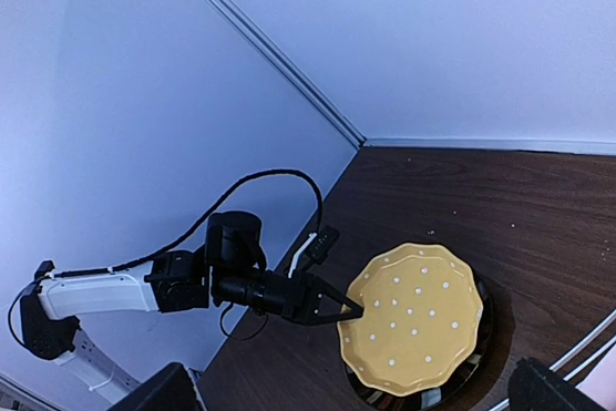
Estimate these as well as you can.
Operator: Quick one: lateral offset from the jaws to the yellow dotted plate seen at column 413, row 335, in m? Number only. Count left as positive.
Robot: -0.080
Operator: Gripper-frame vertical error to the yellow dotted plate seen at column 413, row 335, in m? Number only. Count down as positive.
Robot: 0.252
